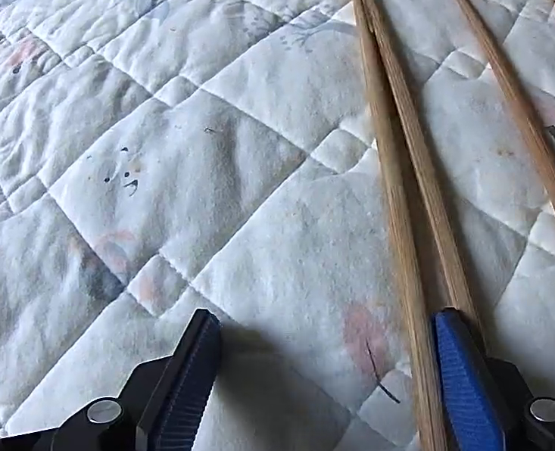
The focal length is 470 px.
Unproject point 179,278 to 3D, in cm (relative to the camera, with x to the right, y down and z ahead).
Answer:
(-3.0, 1.6, 14.1)

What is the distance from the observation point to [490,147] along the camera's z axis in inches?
6.05

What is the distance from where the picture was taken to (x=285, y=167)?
0.16 metres

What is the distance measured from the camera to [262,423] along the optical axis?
0.370 ft

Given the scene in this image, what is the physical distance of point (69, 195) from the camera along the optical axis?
6.50 inches

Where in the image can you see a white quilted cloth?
(95,182)

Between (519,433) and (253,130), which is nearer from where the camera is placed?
(519,433)

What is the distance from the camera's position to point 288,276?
0.447 ft

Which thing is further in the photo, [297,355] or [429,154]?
[429,154]

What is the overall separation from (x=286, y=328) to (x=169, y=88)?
0.12 m

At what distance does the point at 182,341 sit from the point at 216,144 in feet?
0.28

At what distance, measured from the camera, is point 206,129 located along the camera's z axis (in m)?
0.17

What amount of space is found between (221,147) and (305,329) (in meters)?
0.08

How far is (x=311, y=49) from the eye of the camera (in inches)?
7.78

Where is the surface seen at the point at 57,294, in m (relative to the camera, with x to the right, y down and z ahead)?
(-0.073, 0.023, 0.141)

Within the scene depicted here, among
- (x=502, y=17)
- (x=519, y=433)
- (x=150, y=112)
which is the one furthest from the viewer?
(x=502, y=17)

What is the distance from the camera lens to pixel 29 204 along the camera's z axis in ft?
0.54

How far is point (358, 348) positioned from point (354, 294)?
16 millimetres
